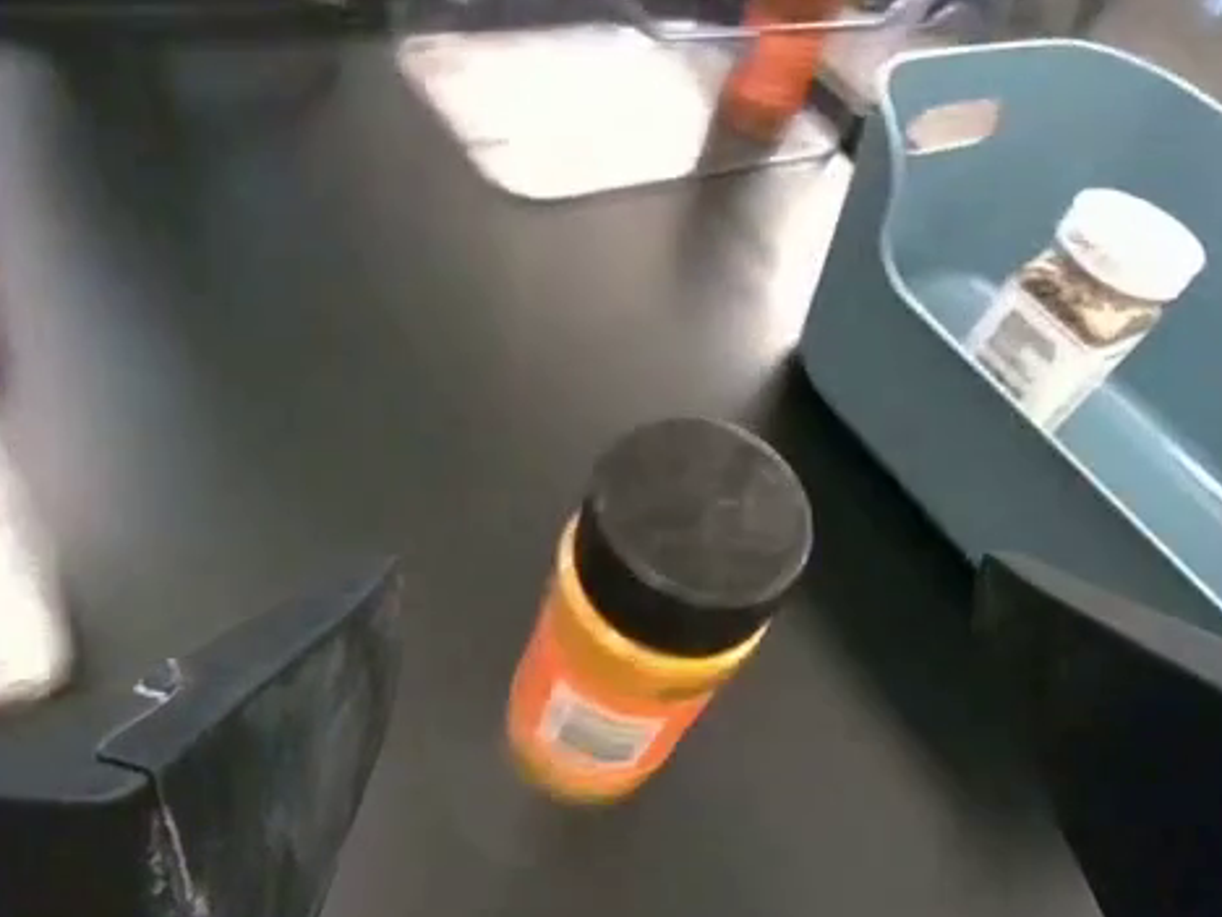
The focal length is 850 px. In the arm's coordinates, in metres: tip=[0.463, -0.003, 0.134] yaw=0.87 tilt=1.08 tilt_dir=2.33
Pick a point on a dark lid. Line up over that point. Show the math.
Dark lid: pixel (661, 604)
Going straight down, the gripper lands at: (552, 885)
Gap right in the image ~ 0.003 m
Gap up in the image ~ 0.021 m
Image right, in the arm's axes = (cos(yaw), sin(yaw)) = (cos(0.87), sin(0.87)) = (0.645, 0.764)
Image up, in the arm's axes = (-sin(yaw), cos(yaw)) = (-0.764, 0.645)
Move = gap right * image right + gap up * image up = 0.003 * (0.645, 0.764) + 0.021 * (-0.764, 0.645) = (-0.014, 0.016) m
Target = tip + move = (0.463, -0.003) + (-0.014, 0.016) = (0.449, 0.013) m
Distance to move = sqrt((-0.014)**2 + 0.016**2) = 0.021 m
Already lined up (within 0.02 m)? 0.021 >= 0.02, so no
